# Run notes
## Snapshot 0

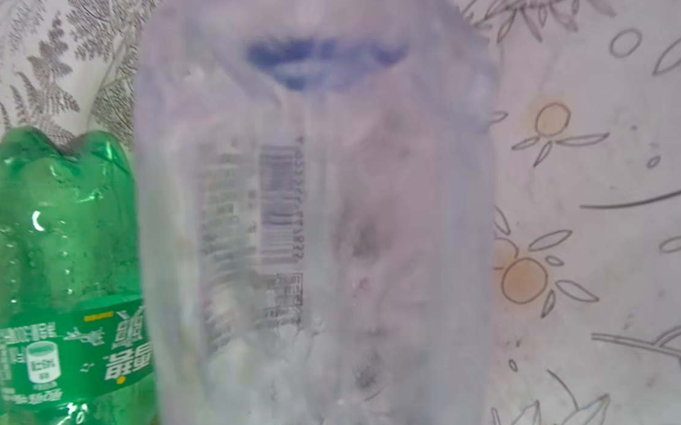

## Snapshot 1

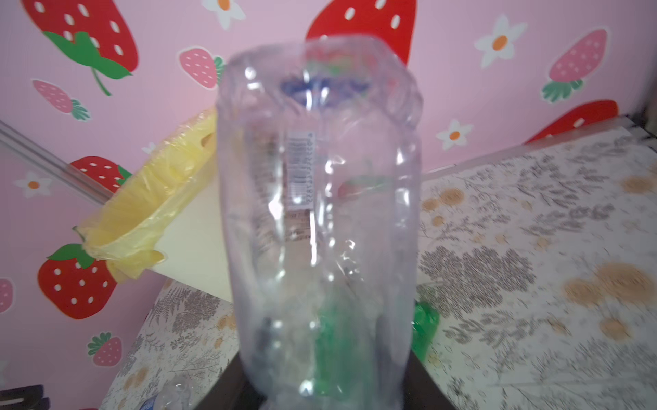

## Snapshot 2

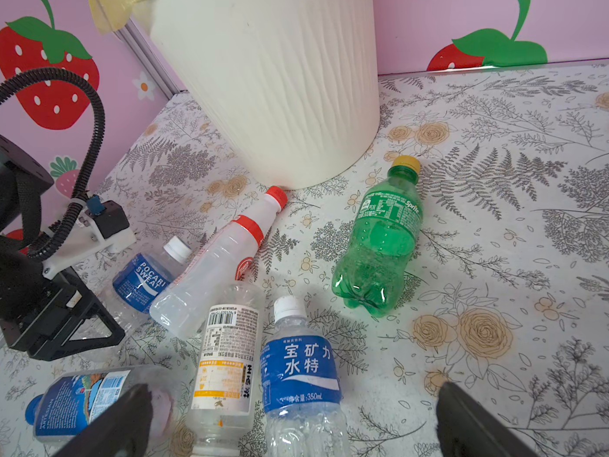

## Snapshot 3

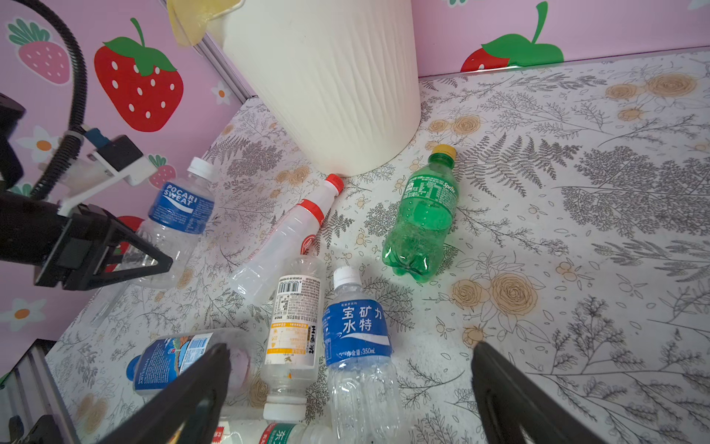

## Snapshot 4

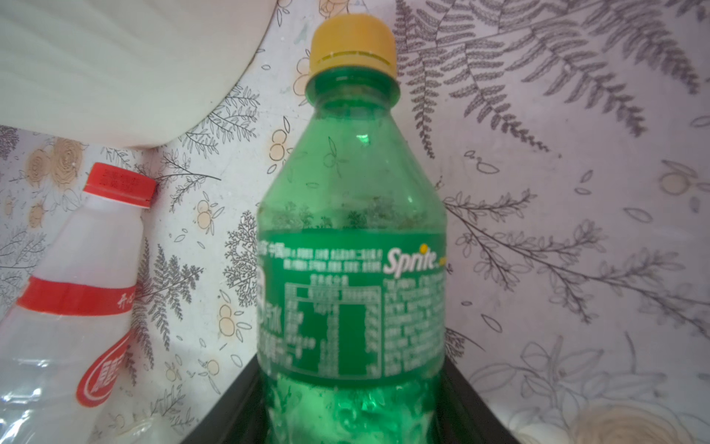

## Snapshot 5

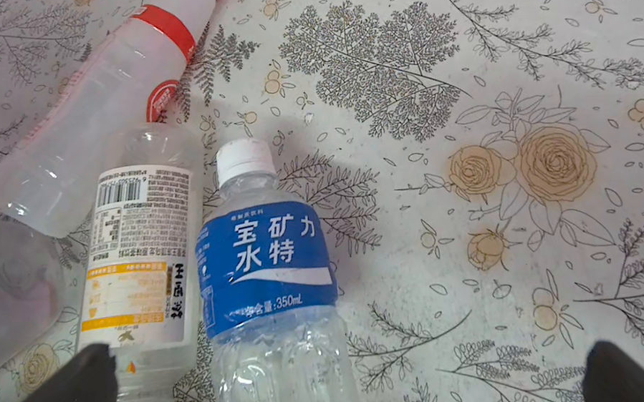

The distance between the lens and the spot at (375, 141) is 28.5cm.
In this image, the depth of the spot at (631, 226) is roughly 23.2cm.
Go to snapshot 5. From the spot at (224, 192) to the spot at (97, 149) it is 9.0cm.
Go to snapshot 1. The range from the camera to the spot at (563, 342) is 25.9cm.
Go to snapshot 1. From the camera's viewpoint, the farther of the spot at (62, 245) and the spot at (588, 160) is the spot at (62, 245).
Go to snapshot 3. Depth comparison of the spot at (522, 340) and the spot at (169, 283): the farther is the spot at (169, 283).
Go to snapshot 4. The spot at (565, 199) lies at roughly 9.6cm from the camera.
